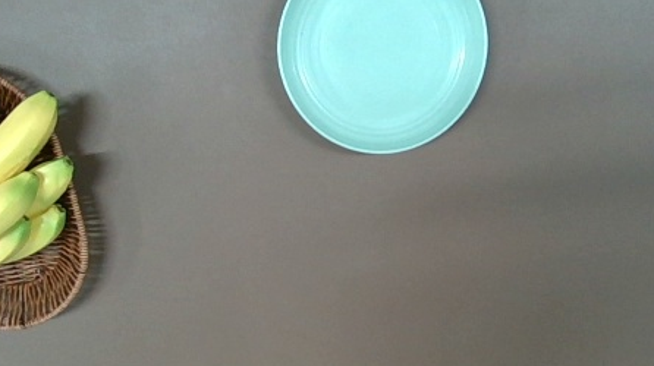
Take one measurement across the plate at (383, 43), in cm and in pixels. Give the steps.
Actual span ~ 19.9 cm
Edges: (277, 45), (489, 45)
Apparent span = 489 - 277 = 212 px
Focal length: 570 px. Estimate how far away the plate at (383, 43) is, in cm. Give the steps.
Distance from the camera = focal length * actual span / apparent span = 570 * 19.9 / 212 = 53.5 cm
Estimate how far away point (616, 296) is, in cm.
63.5
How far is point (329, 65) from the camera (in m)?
0.559
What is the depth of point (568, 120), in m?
0.580
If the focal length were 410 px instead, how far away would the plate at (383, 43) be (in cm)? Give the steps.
Distance from the camera = focal length * actual span / apparent span = 410 * 19.9 / 212 = 38.5 cm
